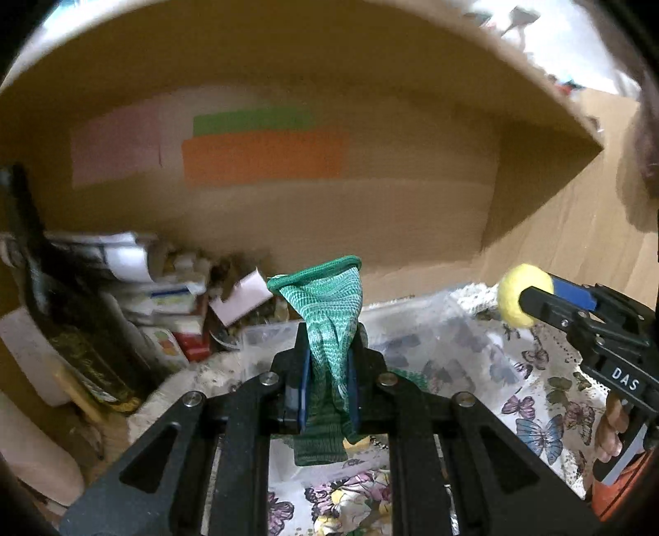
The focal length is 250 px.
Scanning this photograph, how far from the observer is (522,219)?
353 millimetres

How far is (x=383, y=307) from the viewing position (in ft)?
1.26

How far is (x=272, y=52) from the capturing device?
0.18 metres

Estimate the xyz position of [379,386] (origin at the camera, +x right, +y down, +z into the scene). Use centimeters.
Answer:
(1.6, 3.9, 7.4)

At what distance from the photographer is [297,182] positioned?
0.30 meters

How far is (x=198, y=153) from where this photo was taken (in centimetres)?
24.7

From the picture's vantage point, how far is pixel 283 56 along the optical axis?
187 mm

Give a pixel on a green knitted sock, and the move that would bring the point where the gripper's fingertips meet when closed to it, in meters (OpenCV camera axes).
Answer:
[330, 313], offset (0.001, -0.013, -0.016)

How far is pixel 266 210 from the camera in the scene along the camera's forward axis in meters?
0.31

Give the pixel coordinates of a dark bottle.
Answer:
(62, 313)

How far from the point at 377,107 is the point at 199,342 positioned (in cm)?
35.9

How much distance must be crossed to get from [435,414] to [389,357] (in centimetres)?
25.4

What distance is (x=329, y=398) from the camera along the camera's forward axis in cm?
9.4

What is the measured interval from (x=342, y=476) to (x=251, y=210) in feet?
1.03

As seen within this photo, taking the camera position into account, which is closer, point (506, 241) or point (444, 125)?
point (444, 125)

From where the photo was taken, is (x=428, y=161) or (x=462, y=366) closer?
(x=462, y=366)

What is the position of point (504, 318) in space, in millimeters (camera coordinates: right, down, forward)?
(128, 38, 150)

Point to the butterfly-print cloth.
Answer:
(536, 412)

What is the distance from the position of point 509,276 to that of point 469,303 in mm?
269

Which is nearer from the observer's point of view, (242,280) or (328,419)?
(328,419)
